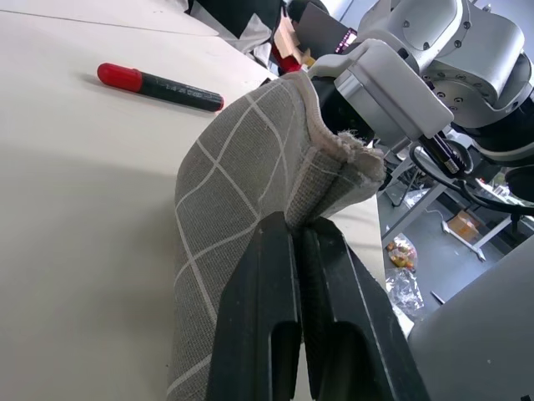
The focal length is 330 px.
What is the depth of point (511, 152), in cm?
26.4
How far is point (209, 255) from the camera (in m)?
0.13
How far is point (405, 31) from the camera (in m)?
0.19
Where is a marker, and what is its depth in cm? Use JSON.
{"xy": [125, 78], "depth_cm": 28.0}
